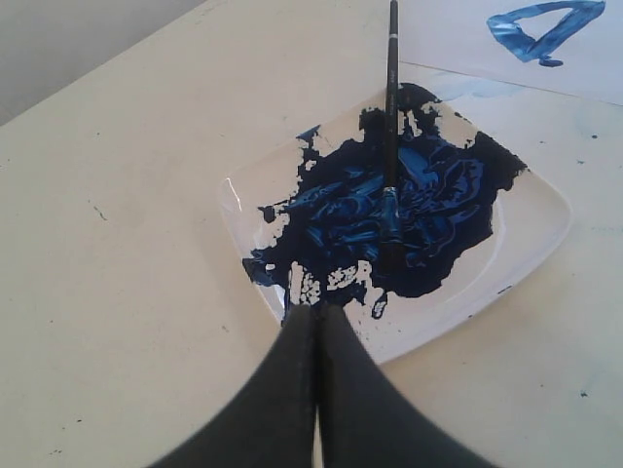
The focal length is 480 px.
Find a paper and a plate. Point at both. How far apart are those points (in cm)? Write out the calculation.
Paper: at (555, 46), depth ≈ 50.6 cm
Plate: at (483, 219), depth ≈ 38.8 cm
Gap in the image plane ≈ 21.4 cm
Depth gap = 50.6 - 38.8 = 11.8 cm
Straight-line distance = √(gap in the image plane² + depth gap²) = √(21.4² + 11.8²) = 24.4 cm
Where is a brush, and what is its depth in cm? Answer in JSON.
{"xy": [390, 236], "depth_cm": 39.6}
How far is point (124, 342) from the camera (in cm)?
39.0
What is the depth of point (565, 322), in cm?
33.2
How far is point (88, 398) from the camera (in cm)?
36.5
